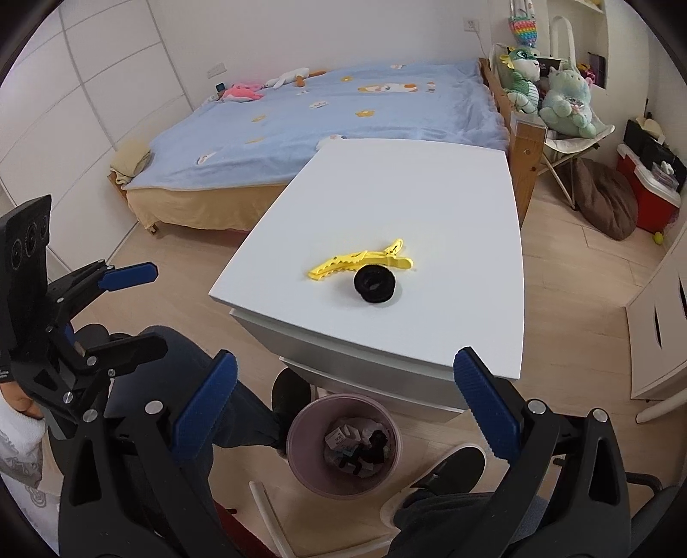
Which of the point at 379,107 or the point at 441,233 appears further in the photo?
the point at 379,107

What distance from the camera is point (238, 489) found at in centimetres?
51.7

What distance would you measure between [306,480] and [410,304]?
1.255ft

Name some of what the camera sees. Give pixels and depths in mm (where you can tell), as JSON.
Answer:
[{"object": "white table", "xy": [412, 198], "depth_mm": 325}, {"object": "yellow hair clip", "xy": [360, 263], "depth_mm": 265}, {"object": "black round scrunchie-like ring", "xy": [375, 284]}, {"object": "pink trash bin", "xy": [296, 434], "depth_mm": 436}]

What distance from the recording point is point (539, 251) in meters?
0.766

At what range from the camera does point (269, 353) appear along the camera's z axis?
2.548 feet

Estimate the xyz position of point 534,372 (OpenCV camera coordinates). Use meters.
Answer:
(0.525, 0.259, 0.552)

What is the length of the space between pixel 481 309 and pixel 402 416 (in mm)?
483

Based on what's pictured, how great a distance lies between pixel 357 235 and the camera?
0.303 meters

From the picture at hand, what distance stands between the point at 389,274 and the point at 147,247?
173.9 cm

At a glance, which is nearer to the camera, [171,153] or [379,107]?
[379,107]

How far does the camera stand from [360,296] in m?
0.253

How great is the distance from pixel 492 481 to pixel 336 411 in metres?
0.443

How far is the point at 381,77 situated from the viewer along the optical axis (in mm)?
1062

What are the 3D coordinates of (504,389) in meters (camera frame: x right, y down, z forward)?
(0.056, 0.039, 0.073)

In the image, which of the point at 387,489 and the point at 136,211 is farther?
the point at 136,211

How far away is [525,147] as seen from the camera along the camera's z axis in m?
0.344

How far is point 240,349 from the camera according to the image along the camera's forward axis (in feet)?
2.654
